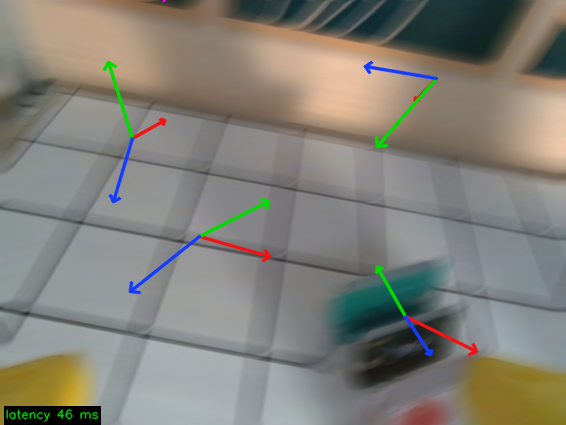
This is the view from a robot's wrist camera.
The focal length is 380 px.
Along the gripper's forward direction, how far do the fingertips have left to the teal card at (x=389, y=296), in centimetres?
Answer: about 16.5 centimeters
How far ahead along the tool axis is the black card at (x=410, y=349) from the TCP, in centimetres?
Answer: about 14.8 centimeters
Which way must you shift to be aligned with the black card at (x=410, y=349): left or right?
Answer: right
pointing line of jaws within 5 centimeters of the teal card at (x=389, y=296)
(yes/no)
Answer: no
